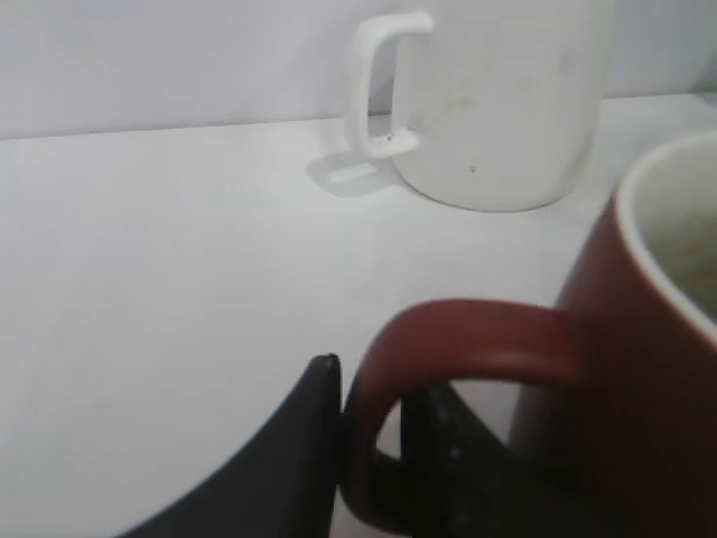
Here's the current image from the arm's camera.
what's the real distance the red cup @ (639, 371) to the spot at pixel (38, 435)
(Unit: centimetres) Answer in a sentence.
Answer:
The estimated distance from the spot at pixel (38, 435) to the red cup @ (639, 371) is 14.2 cm.
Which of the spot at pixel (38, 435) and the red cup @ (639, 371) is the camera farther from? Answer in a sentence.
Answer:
Between the red cup @ (639, 371) and the spot at pixel (38, 435), the one that lies farther from the camera is the spot at pixel (38, 435).
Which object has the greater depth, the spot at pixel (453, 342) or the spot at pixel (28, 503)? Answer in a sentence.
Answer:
As for the spot at pixel (453, 342) and the spot at pixel (28, 503), the farther away is the spot at pixel (28, 503).
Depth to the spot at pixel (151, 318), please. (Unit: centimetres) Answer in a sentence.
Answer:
From where the picture was taken, the spot at pixel (151, 318) is about 17.8 cm away.
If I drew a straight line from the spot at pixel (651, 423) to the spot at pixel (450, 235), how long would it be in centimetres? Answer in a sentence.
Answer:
The real-world distance between the spot at pixel (651, 423) and the spot at pixel (450, 235) is approximately 14.4 cm.
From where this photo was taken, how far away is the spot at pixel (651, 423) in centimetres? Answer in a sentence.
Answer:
Measured from the camera, the spot at pixel (651, 423) is 7.4 cm away.
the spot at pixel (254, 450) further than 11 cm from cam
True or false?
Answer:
False.
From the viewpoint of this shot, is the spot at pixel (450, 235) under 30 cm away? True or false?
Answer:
True.
